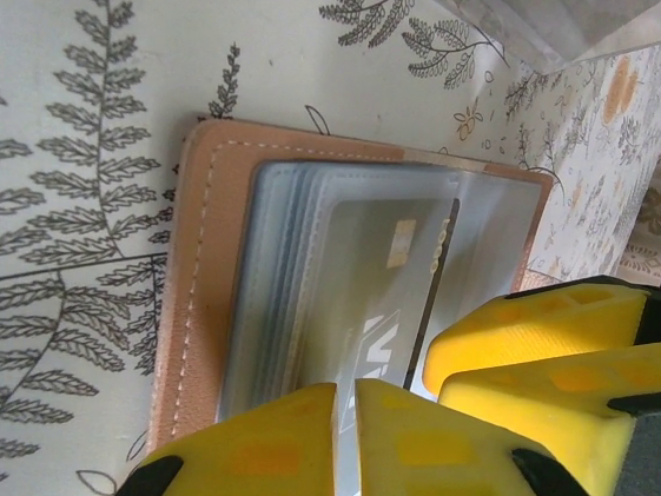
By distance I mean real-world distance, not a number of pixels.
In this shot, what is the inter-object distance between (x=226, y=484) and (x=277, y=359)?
2.8 cm

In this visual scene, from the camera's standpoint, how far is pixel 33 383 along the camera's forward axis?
0.065 m

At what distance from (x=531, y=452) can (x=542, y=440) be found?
0.031 meters

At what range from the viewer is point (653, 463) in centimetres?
8.1

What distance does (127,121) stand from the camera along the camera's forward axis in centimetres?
6.2

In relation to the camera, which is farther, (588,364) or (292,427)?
(588,364)

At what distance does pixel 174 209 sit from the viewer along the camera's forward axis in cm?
6.9

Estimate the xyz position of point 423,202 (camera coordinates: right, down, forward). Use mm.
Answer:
(21, -11, 105)

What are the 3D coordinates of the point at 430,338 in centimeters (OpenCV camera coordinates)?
(3.0, 2.7, 13.7)

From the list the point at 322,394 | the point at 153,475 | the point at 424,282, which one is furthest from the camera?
the point at 424,282

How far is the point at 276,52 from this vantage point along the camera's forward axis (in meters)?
0.077

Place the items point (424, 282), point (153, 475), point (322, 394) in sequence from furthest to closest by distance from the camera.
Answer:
1. point (424, 282)
2. point (322, 394)
3. point (153, 475)

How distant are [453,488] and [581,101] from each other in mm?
222

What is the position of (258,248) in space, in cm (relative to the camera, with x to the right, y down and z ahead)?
(-1.2, 0.0, 7.7)

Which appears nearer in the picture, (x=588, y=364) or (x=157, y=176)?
(x=157, y=176)

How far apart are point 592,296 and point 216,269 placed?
11.6 cm

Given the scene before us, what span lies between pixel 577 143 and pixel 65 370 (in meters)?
0.254

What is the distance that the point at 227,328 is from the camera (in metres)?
0.080

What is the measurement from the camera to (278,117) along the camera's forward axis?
82 mm

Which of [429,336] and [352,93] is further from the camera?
[429,336]

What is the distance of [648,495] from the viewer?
8.3cm

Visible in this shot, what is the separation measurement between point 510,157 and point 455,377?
101mm

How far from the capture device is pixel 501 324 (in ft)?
0.426
